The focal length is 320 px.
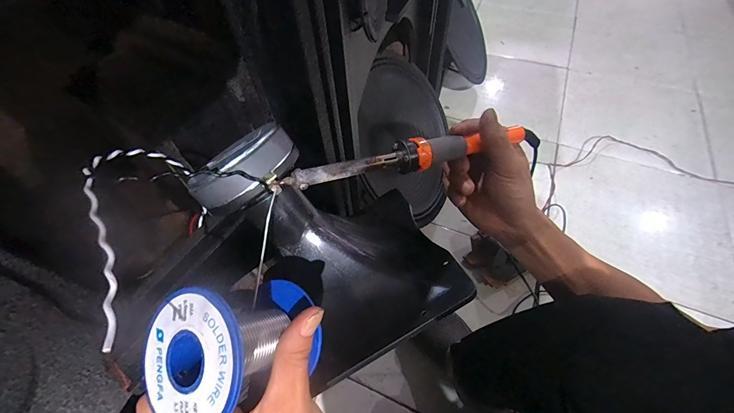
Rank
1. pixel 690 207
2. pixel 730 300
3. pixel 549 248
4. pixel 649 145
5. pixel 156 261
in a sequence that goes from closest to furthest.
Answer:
1. pixel 156 261
2. pixel 549 248
3. pixel 730 300
4. pixel 690 207
5. pixel 649 145

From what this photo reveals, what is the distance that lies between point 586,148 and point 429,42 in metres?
0.57

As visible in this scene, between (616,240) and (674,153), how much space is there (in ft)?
1.23

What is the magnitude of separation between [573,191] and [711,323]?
37.0 centimetres

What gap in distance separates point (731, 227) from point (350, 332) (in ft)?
3.40

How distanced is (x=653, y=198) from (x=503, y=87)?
527mm

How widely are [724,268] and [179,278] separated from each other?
105.0 cm

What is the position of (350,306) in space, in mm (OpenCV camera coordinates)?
(-13, 75, 239)

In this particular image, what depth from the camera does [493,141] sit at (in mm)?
251

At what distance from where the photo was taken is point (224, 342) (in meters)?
0.14

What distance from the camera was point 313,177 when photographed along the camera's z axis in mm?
214

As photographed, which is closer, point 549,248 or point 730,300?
point 549,248

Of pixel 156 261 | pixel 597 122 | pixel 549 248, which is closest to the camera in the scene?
pixel 156 261

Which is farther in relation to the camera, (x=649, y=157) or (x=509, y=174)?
(x=649, y=157)

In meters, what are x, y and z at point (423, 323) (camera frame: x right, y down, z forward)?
(0.037, 0.077, 0.212)

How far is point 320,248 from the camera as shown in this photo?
25.0 centimetres

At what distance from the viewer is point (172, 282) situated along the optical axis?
0.761 feet

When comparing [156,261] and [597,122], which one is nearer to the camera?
[156,261]

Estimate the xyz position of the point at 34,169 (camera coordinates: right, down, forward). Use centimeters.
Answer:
(-15.5, -1.8, 14.9)

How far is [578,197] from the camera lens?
828 mm

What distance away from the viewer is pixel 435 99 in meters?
0.77

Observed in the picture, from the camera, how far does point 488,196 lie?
29.2 centimetres

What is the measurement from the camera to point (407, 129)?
74.2cm
